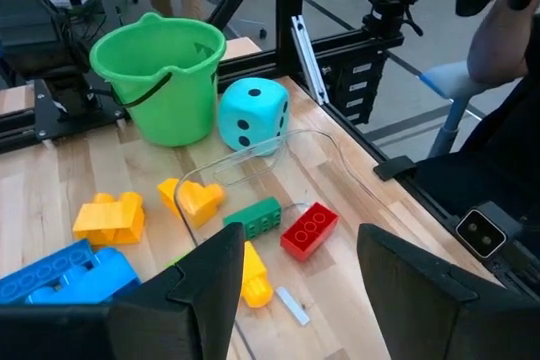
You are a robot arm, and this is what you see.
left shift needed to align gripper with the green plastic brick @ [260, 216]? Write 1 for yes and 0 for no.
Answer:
1
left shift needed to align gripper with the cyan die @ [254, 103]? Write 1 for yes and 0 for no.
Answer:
1
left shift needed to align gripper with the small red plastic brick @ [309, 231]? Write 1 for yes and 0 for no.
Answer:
0
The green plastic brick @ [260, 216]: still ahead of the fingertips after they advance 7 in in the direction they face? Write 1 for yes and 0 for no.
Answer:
1
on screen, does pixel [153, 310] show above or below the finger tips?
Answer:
Below.
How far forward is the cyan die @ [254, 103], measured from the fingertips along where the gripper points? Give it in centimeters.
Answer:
32.9 cm.
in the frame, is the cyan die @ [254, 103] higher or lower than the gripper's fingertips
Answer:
Higher.
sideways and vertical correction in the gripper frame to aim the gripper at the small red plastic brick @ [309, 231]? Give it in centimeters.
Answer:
2.7 cm to the right; 11.4 cm down.
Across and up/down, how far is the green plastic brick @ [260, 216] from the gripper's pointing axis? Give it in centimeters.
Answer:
2.7 cm to the left; 9.8 cm down.
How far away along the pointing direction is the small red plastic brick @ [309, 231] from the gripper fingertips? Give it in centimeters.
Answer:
21.7 cm.
